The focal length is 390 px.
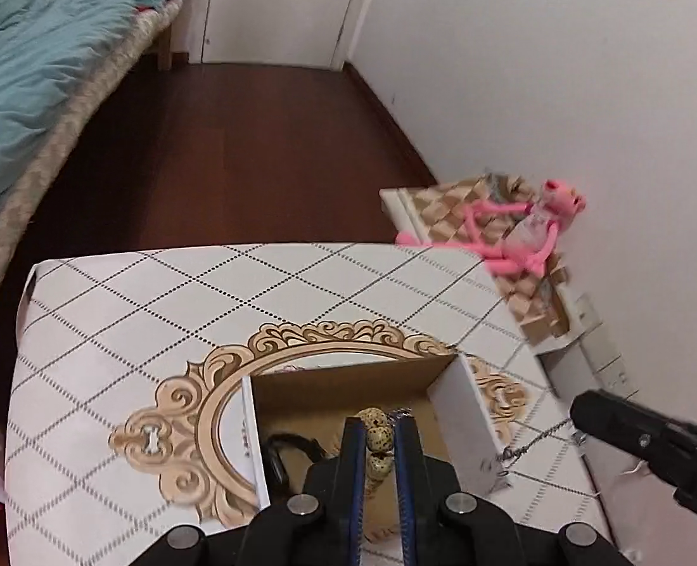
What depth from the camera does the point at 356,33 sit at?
2.03m

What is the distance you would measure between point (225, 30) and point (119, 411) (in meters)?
2.26

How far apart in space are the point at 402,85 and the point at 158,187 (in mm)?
1124

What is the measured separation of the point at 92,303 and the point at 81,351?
0.186ft

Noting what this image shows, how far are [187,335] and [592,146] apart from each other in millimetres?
894

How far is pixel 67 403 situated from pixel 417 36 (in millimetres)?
1732

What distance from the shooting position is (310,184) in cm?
132.6

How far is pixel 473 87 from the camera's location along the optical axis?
3.709 feet

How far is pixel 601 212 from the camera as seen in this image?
73.4cm

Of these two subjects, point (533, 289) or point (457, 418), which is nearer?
point (457, 418)

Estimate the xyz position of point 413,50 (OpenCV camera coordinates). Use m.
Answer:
(0.260, -1.027, 1.469)

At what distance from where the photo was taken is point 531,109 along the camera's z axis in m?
0.91

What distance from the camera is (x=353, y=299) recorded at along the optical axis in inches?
16.57

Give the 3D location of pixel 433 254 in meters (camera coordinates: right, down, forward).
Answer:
(0.112, -0.039, 0.505)

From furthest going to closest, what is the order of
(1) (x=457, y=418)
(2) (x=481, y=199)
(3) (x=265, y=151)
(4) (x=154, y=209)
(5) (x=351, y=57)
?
1. (5) (x=351, y=57)
2. (3) (x=265, y=151)
3. (4) (x=154, y=209)
4. (2) (x=481, y=199)
5. (1) (x=457, y=418)

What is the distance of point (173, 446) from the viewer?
0.27 m

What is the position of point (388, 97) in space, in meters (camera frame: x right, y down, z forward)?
(0.176, -0.905, 1.736)

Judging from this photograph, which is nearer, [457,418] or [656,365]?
[457,418]

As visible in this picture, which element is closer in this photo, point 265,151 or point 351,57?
point 265,151

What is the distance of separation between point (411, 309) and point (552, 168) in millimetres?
701

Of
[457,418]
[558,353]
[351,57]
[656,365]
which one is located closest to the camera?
[457,418]

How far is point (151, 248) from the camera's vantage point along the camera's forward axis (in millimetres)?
979

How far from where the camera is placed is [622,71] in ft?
2.02
